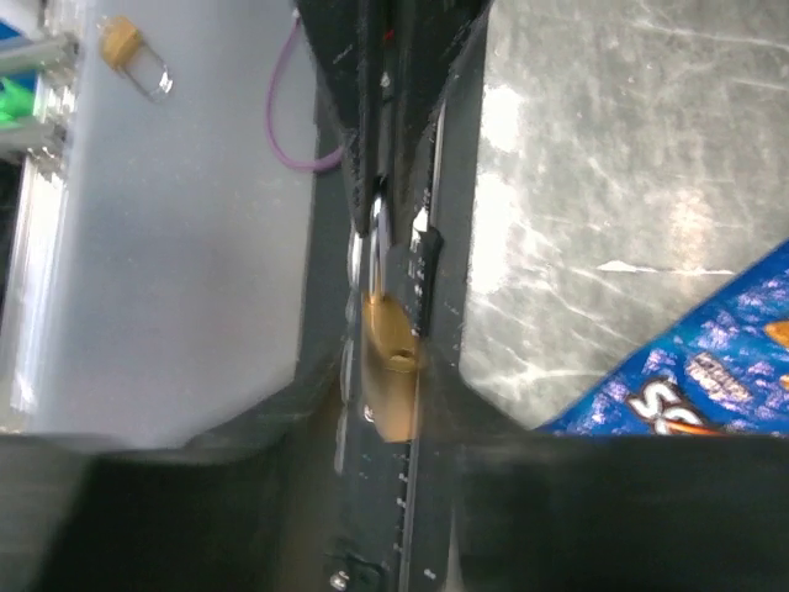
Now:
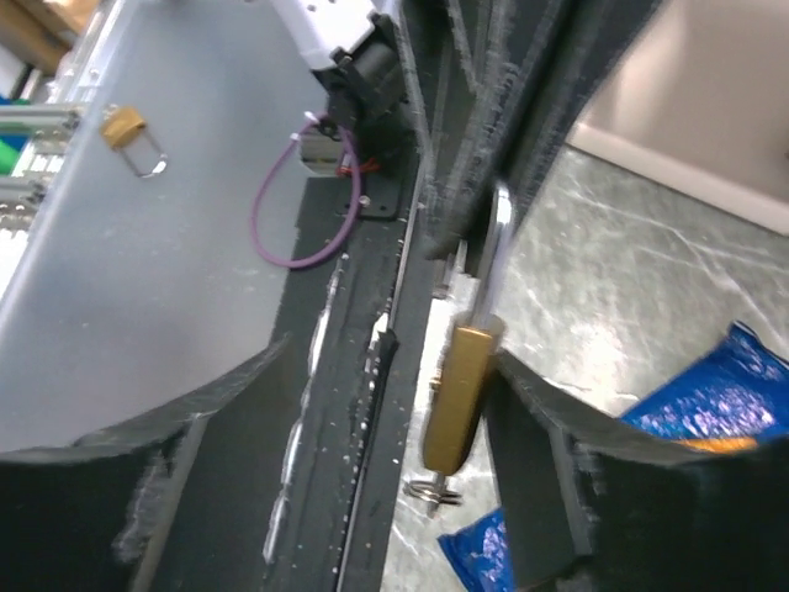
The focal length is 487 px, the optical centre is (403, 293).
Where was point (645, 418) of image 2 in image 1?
[743, 298]
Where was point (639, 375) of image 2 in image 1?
[734, 244]
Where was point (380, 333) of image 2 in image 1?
[420, 232]
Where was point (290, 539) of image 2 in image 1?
[356, 453]
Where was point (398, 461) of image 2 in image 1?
[455, 366]
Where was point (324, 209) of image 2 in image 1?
[342, 97]
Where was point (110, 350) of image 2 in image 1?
[157, 284]
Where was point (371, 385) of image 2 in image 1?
[417, 289]
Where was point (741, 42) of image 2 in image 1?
out of view
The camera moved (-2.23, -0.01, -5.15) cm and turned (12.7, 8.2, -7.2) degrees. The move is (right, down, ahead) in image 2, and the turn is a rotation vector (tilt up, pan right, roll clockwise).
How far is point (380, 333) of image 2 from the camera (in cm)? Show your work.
In image 1: (420, 232)
Lens distortion: small
Without the rotation = (420, 232) rotated by (-12.7, -8.2, 7.2) degrees = (351, 338)
Shift in x = 351 - 380 = -29 px
Pixels from centre = 351 - 403 = -52 px
Depth = (focal length * move right - pixels from centre * move ahead) / shift = (487 * (-2.23) - (-52) * (-5.15)) / (-29) = (-1086.01 - 267.8) / (-29) = -1353.81 / (-29) = 46.7 cm
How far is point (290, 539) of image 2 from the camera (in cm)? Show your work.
In image 1: (356, 453)
Lens distortion: small
Without the rotation = (356, 453) rotated by (-12.7, -8.2, 7.2) degrees = (245, 578)
Shift in x = 245 - 290 = -45 px
Pixels from centre = 245 - 403 = -158 px
Depth = (focal length * move right - pixels from centre * move ahead) / shift = (487 * (-2.23) - (-158) * (-5.15)) / (-45) = (-1086.01 - 813.7) / (-45) = -1899.71 / (-45) = 42.2 cm
